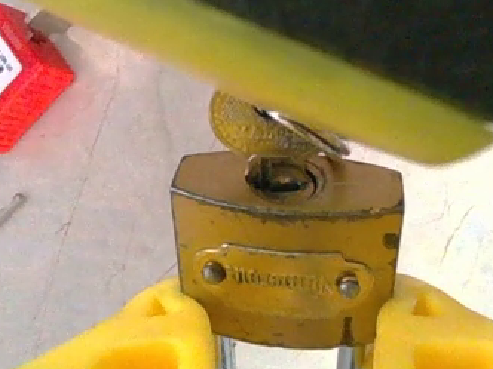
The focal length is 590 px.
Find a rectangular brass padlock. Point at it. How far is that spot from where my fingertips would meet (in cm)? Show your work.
Where the fingertips would meet: at (295, 319), depth: about 9.3 cm
Rectangular brass padlock: at (284, 271), depth: about 7.5 cm
Ahead = object depth - fingertip depth = 7.5 - 9.3 = -1.8 cm
Right of the fingertips: about -0.2 cm
Down from the fingertips: about -1.3 cm
Straight-line distance = sqrt(ahead^2 + right^2 + down^2) = sqrt((-1.8)^2 + (-0.2)^2 + (-1.3)^2) = 2.2 cm
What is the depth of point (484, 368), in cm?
6.6
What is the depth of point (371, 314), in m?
0.080
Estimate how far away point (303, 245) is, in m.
0.073
